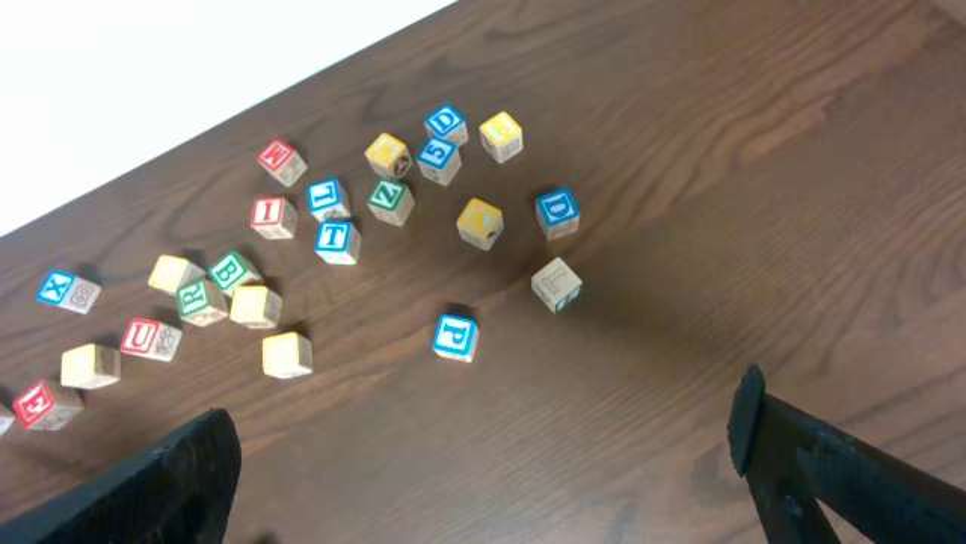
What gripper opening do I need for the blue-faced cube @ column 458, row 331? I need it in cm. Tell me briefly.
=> Approximately 3 cm.
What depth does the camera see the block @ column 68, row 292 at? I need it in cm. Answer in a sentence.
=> I'd estimate 45 cm.
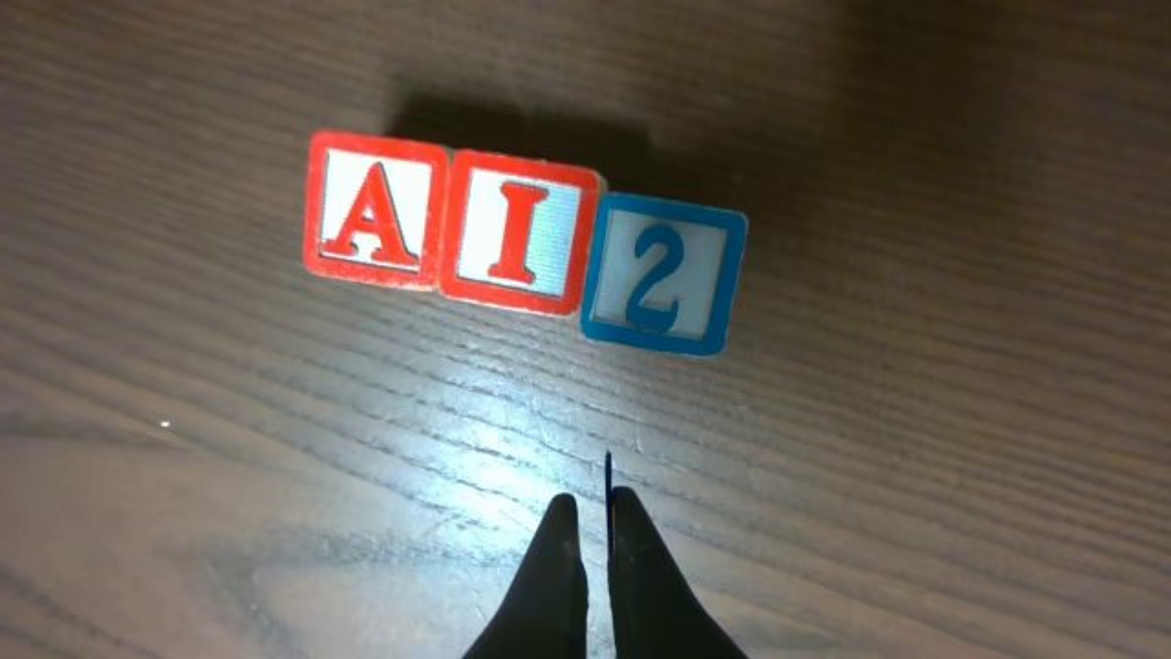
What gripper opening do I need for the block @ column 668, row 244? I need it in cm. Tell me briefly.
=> Approximately 3 cm.
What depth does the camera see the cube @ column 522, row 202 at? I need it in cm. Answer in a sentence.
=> I'd estimate 12 cm.
